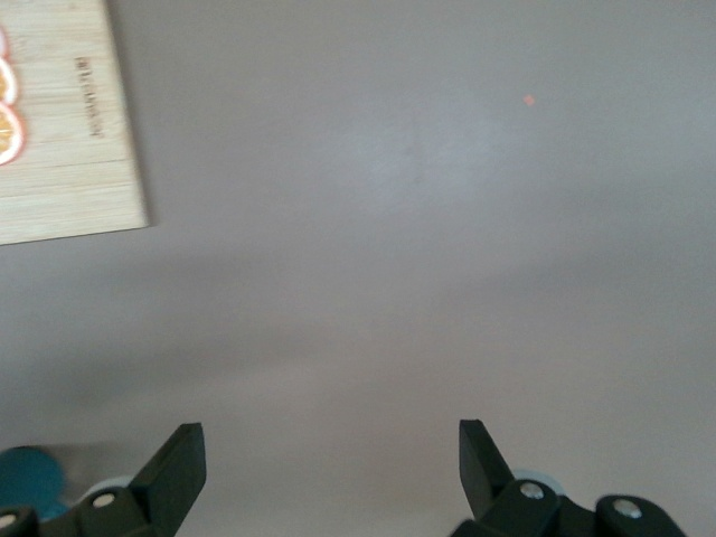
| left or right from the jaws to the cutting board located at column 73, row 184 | left |
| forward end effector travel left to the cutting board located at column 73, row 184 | 0.25m |
